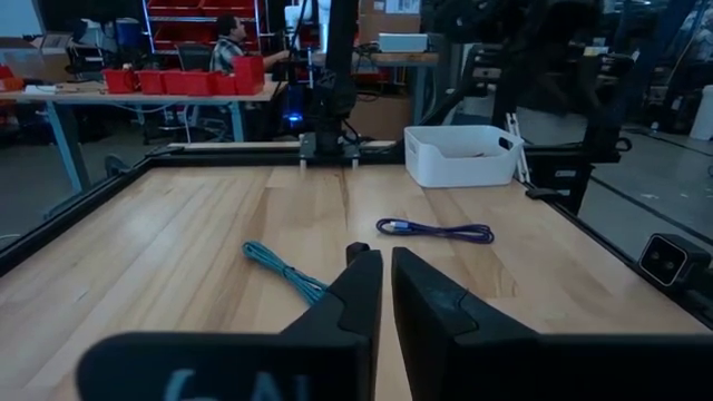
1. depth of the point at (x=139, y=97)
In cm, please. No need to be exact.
199 centimetres
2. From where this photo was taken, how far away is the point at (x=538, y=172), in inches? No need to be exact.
31 inches
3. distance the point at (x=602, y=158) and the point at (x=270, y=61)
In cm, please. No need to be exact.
222 centimetres
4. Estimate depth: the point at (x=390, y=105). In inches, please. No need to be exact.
87 inches
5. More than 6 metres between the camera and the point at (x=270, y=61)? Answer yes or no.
No
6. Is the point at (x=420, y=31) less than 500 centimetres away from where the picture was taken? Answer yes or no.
Yes
